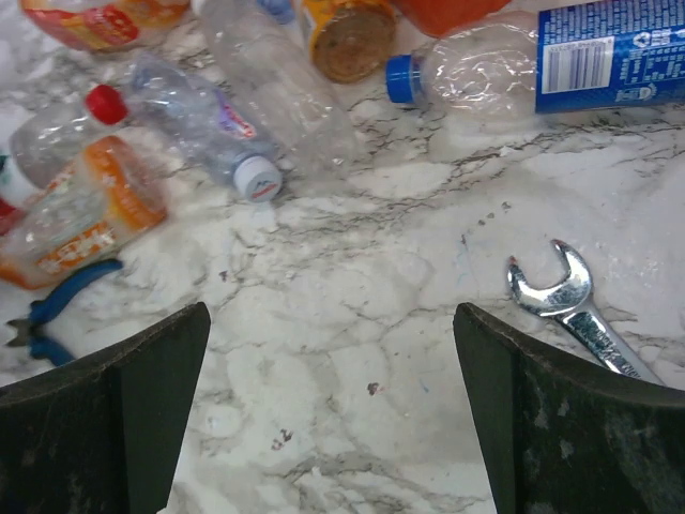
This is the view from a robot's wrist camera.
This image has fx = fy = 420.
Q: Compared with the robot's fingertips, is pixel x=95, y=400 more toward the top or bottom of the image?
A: bottom
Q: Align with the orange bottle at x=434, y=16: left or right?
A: right
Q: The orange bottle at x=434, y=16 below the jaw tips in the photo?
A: no
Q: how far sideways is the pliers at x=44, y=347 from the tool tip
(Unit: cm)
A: left: 27.7 cm
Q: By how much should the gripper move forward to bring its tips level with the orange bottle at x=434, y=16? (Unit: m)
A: approximately 0.226 m
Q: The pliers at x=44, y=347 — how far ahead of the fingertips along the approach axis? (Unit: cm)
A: approximately 10.9 cm
